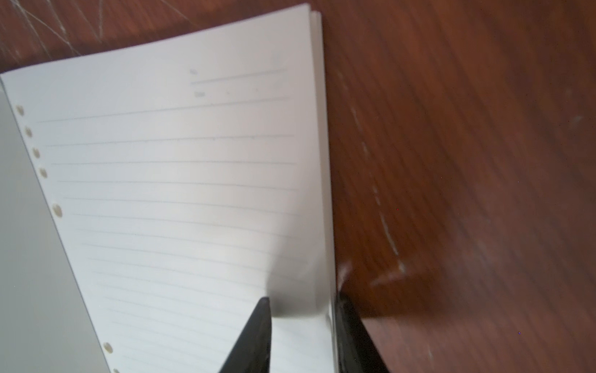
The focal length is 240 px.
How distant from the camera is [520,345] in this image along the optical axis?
0.258 feet

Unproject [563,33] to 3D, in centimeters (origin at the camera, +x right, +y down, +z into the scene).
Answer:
(6.2, -3.3, 5.2)

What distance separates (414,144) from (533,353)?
0.076 metres

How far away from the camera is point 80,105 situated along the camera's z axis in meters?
0.103

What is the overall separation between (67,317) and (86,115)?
11.0 cm

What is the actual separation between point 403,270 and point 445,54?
6.4cm

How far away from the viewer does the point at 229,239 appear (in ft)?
0.331

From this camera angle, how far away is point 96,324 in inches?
6.07

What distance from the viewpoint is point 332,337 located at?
0.101m

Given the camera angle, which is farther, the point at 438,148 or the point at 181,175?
the point at 181,175

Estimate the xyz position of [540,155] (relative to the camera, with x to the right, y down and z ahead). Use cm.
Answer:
(6.4, -0.8, 6.1)

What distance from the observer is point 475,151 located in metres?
0.065

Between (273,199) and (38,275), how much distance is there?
0.445 ft

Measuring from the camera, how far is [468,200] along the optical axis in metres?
0.070

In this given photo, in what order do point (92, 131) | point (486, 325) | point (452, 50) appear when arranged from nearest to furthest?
point (452, 50)
point (486, 325)
point (92, 131)

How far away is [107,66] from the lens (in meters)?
0.094
